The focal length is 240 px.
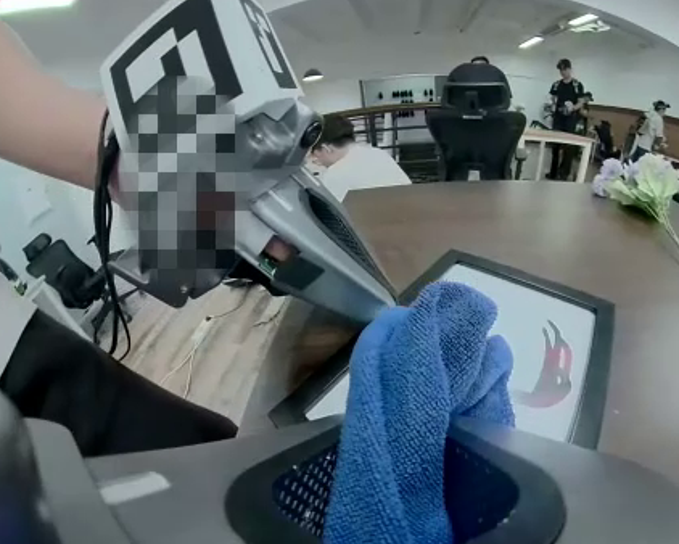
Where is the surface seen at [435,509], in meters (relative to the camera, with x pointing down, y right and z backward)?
(0.083, 0.028, -0.057)

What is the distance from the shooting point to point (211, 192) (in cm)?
9.7

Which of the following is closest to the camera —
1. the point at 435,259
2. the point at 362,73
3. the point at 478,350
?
the point at 478,350

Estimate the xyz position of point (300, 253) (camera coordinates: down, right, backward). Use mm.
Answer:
(-9, -18, -117)

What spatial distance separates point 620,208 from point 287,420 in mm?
553

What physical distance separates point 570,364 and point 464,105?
1293mm

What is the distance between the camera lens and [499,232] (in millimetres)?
247

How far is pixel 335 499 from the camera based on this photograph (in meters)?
0.063

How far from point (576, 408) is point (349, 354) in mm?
137

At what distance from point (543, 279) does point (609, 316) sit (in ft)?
0.205

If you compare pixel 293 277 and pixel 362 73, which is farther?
pixel 362 73

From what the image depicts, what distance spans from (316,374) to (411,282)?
11.5cm

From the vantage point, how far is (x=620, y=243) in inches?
6.81

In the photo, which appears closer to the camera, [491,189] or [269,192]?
[269,192]

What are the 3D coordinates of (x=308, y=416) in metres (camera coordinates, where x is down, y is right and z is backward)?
(0.078, -0.020, -0.122)

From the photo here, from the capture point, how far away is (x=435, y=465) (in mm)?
61

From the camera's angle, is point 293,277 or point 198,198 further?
point 293,277

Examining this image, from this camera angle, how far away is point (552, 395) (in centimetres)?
8.7

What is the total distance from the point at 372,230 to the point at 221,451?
28.5 centimetres

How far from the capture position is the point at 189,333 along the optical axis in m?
1.538

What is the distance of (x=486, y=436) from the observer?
0.059m

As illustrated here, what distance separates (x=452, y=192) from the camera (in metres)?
0.387

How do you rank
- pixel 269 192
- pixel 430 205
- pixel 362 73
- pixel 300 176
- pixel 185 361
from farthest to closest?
pixel 362 73 > pixel 185 361 > pixel 430 205 > pixel 300 176 > pixel 269 192
